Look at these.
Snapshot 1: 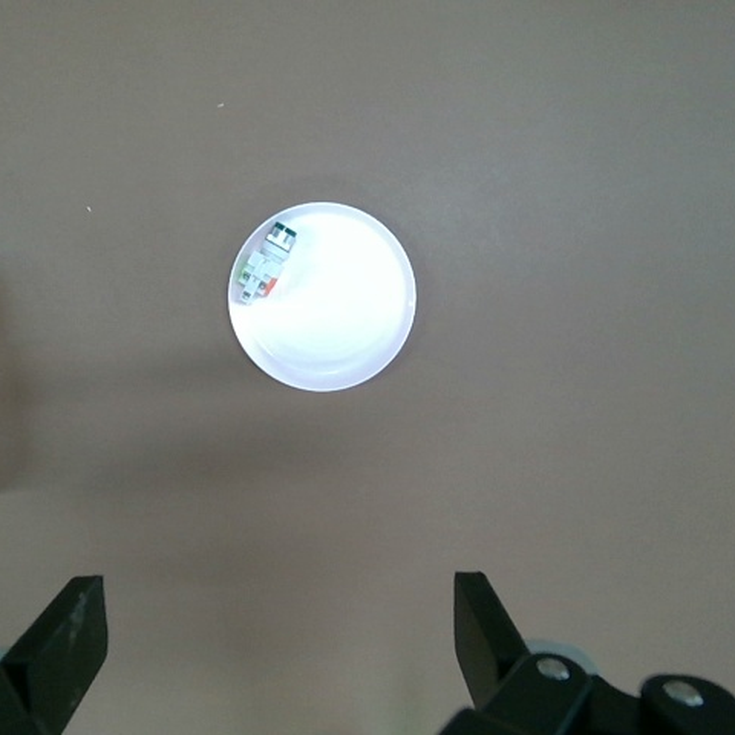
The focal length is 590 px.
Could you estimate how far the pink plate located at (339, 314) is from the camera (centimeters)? 59.8
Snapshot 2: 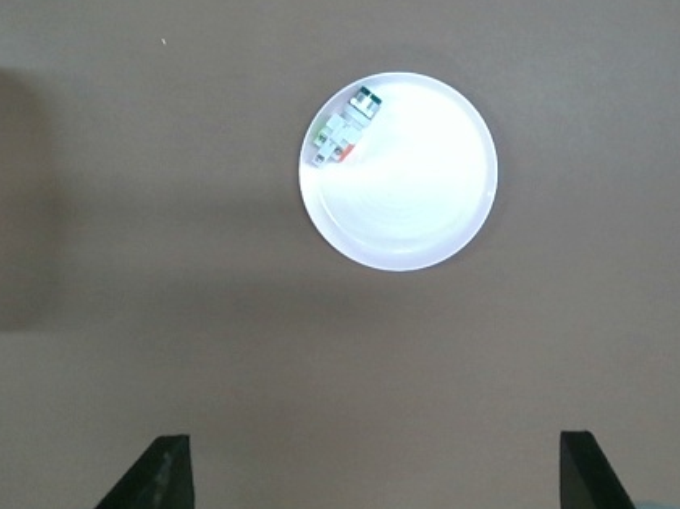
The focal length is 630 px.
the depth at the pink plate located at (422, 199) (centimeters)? 59.8
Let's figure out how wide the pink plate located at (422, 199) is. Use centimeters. 18.5
